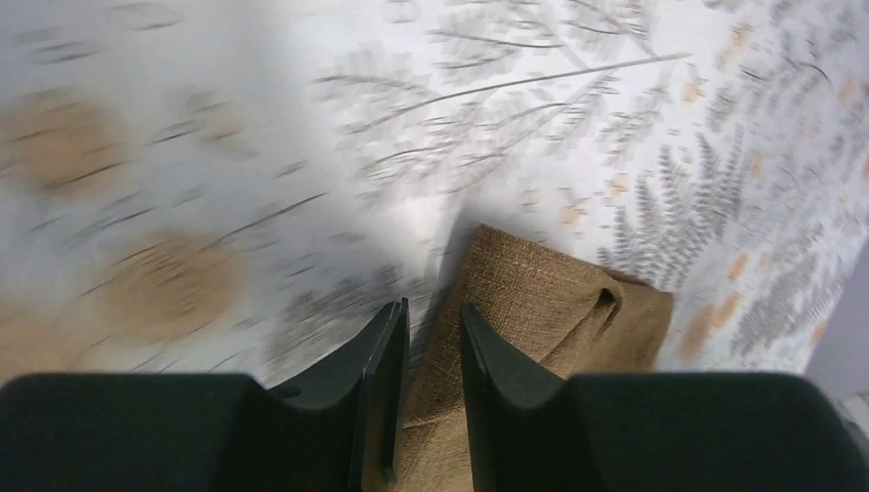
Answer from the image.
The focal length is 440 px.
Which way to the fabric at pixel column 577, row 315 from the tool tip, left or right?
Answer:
right
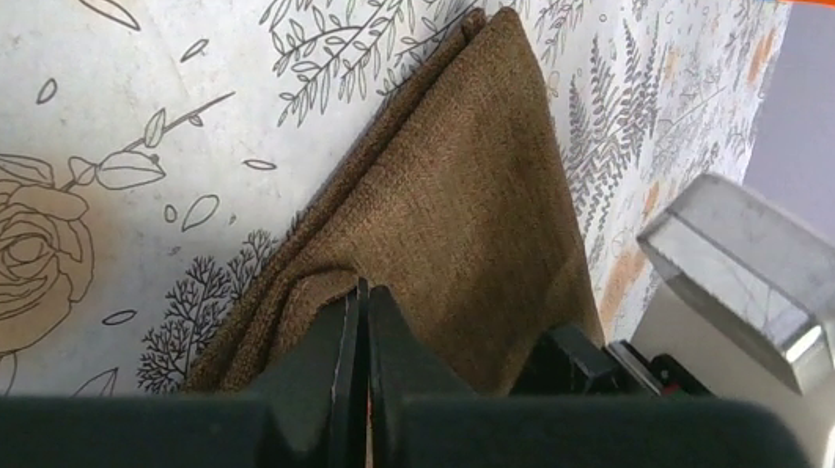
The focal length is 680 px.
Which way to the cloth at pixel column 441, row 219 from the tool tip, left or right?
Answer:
right
